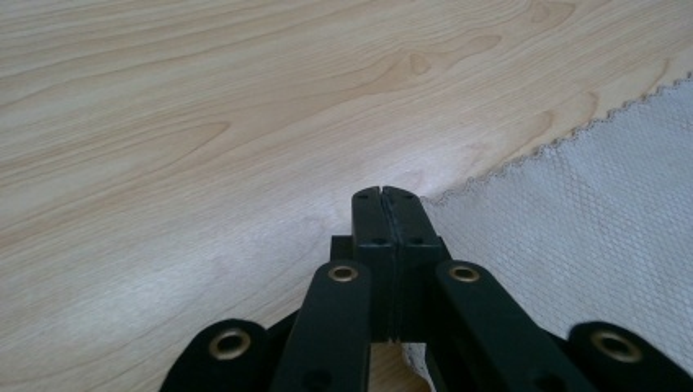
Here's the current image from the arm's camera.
<question>How far is pixel <666, 118> located from pixel <448, 102> in mm? Just the number.</question>
<answer>121</answer>
<question>How far away does pixel <476, 340> sit from the point where this was shot in mm? Just the number.</question>
<answer>55</answer>
<question>Depth to pixel <201, 116>, please. (in mm) Just the number.</question>
<answer>166</answer>
<question>Say whether pixel <507, 332> sits closer to the lens than pixel <666, 118> does. Reply YES or NO.</question>
<answer>YES</answer>
<question>In this image, is pixel <461, 53> over 100 mm away from the camera? Reply YES or NO.</question>
<answer>YES</answer>
<question>Figure out the depth difference between pixel <448, 102> and the closer pixel <497, 239>
(in mm) Just the number.</question>
<answer>37</answer>
<question>How much distance lies between pixel <497, 239> and pixel <507, 332>, point to point in mm? Just the number.</question>
<answer>97</answer>
